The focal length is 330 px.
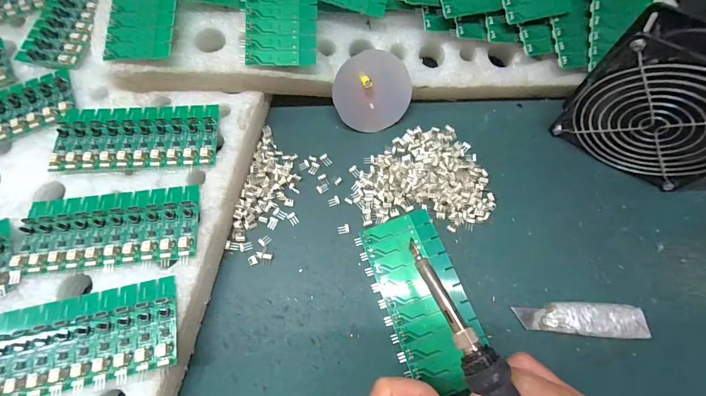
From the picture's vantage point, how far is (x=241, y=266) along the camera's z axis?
0.952ft

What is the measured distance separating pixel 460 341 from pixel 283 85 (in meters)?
0.260

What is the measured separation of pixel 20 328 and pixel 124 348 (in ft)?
0.255

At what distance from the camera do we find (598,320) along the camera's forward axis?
26.0 centimetres

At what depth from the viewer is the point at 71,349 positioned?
0.234 m

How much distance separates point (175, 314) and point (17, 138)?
0.756 ft

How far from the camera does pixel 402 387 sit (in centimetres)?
18.8

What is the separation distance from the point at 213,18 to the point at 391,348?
33.0 cm

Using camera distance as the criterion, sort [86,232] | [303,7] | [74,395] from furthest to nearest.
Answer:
1. [303,7]
2. [86,232]
3. [74,395]

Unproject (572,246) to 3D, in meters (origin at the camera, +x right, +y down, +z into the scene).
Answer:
(0.194, 0.043, 0.292)

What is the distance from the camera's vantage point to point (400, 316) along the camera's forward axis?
266 millimetres

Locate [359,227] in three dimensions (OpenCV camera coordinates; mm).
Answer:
(6, 27, 299)

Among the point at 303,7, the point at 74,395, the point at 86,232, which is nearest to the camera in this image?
the point at 74,395

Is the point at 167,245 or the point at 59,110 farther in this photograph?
the point at 59,110

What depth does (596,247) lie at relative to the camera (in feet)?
0.956

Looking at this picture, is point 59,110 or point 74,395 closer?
point 74,395

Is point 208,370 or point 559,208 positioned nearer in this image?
point 208,370

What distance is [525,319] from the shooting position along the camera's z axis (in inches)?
10.51

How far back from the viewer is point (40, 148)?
29.8 centimetres

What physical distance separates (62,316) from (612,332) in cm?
41.4

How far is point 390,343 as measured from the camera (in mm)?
263

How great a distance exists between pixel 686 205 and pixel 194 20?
1.564ft

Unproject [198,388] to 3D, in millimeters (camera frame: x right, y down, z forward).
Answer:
(-120, 148, 258)
